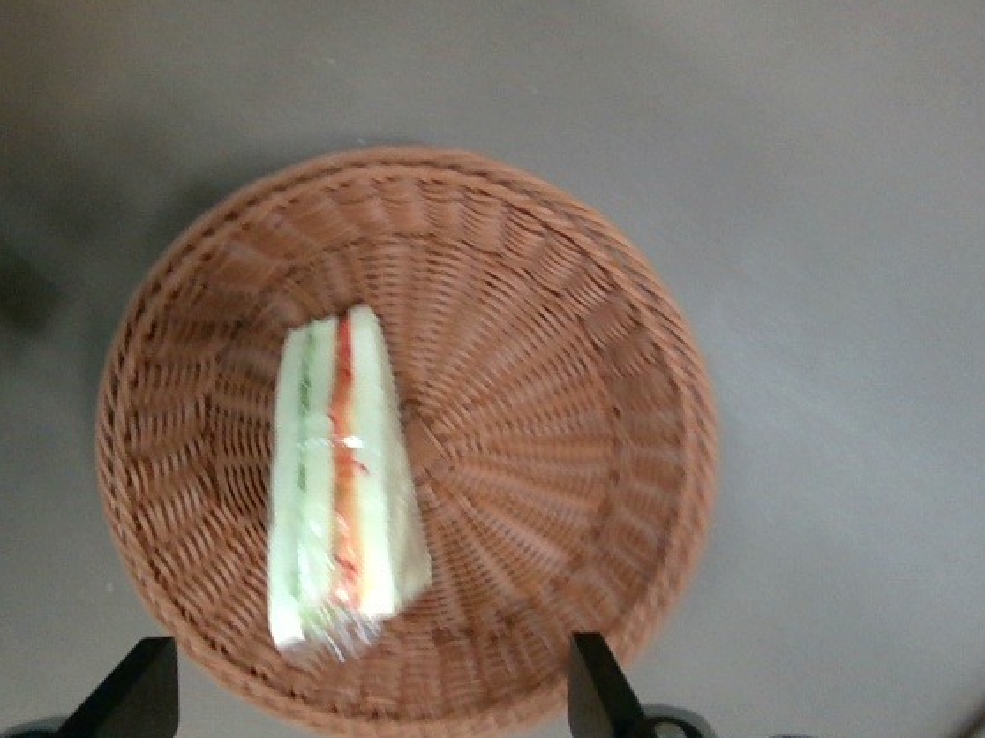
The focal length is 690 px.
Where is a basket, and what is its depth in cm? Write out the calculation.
Position in the image: (516, 384)
Edge pixels: (97, 447), (715, 447)
Apparent span = 715 - 97 = 618 px
True span ≈ 29.2 cm
Depth = focal length · true span / apparent span = 690 · 29.2 / 618 = 32.6 cm
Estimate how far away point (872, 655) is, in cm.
39.1
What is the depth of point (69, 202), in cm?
35.8
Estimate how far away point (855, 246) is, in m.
0.356
